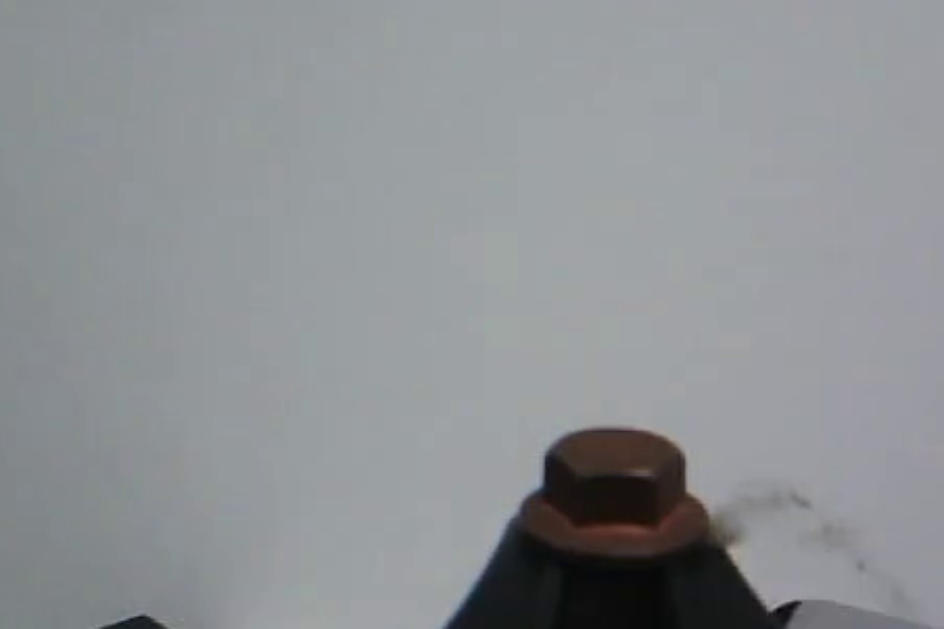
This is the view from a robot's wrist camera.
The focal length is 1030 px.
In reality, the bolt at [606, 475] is 15 mm wide.
